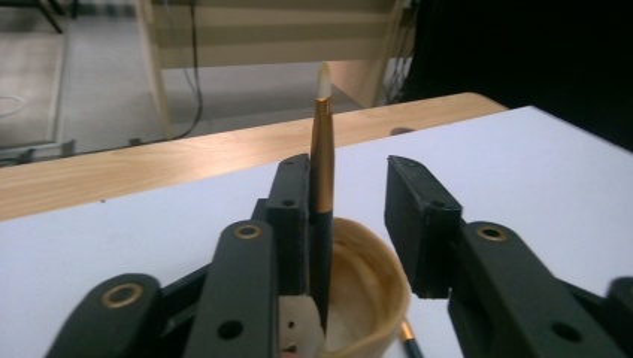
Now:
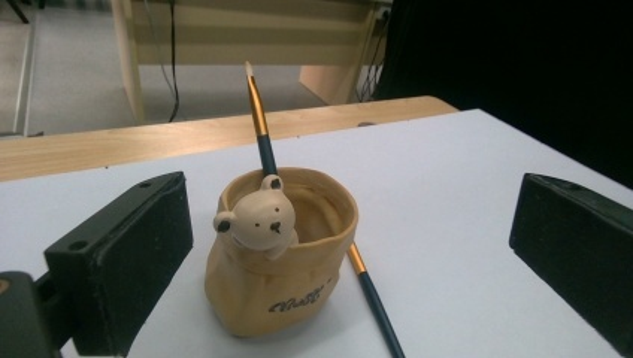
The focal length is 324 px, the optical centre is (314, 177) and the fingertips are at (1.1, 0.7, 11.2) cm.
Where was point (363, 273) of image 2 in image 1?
[410, 340]
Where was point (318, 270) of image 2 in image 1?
out of view
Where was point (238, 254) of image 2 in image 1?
out of view
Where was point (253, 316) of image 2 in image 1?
out of view
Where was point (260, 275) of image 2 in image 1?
out of view
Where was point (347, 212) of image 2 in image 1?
[391, 281]
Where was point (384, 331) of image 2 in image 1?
out of view
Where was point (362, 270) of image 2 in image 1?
[408, 337]
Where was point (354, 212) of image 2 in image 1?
[402, 284]
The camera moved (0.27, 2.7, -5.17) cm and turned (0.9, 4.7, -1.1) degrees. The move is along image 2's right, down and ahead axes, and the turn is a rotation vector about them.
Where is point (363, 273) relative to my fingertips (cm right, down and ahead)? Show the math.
In image 1: (410, 340)
Lens distortion: small
Without the rotation = (410, 340) rotated by (-0.9, -4.7, 1.1) degrees = (379, 345)
Disparity in y = 345 - 273 = 72 px
Pixels from centre = 345 - 177 = 168 px
Depth = (focal length * move down - pixels from centre * move ahead) / disparity = (324 * 2.7 - 168 * (-5.17)) / 72 = (874.8 - (-868.56)) / 72 = 1743.36 / 72 = 24.2 cm
Right of the camera = (x - centre x) * depth / focal length = (363 - 314) * 24.2 / 324 = 3.7 cm
Down from the camera = (y - centre y) * depth / focal length = (273 - 177) * 24.2 / 324 = 7.2 cm
Offset = (right, down, depth) - fingertips = (3.7, 7.2, 24.2) - (1.1, 0.7, 11.2) = (2.6, 6.5, 13.0) cm
Between the fingers? no
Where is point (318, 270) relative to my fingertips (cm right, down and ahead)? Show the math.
In image 1: out of view, so can't triangulate
Depth by eye ≈ 17.0 cm
Right of the camera = (x - centre x) * depth / focal length = (318 - 314) * 17.0 / 324 = 0.2 cm
Down from the camera = (y - centre y) * depth / focal length = (270 - 177) * 17.0 / 324 = 4.9 cm
Offset = (right, down, depth) - fingertips = (0.2, 4.9, 17.0) - (1.1, 0.7, 11.2) = (-0.9, 4.2, 5.8) cm
Between the fingers? no
